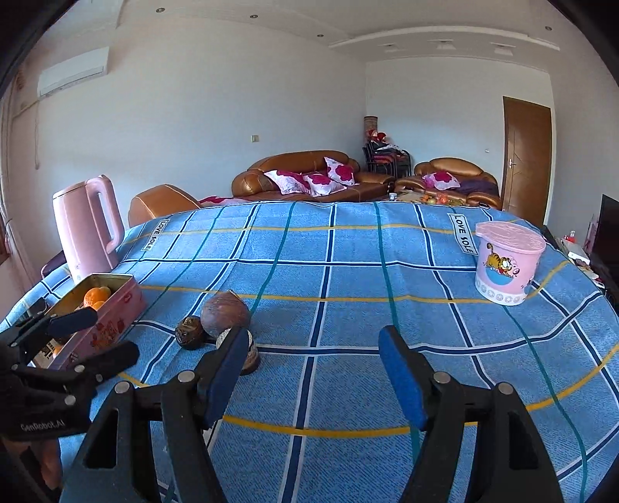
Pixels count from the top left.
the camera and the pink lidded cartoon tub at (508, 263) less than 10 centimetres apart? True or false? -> false
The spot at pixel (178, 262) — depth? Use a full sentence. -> In camera coordinates, the spot at pixel (178, 262) has a depth of 38 centimetres.
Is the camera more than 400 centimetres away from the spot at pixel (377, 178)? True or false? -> false
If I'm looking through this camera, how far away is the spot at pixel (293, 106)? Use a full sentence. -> The estimated depth of the spot at pixel (293, 106) from the camera is 272 centimetres.
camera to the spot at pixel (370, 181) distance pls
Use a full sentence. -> Measured from the camera, the spot at pixel (370, 181) is 313 centimetres away.
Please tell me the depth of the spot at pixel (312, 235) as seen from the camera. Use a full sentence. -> The spot at pixel (312, 235) lies at roughly 39 centimetres from the camera.
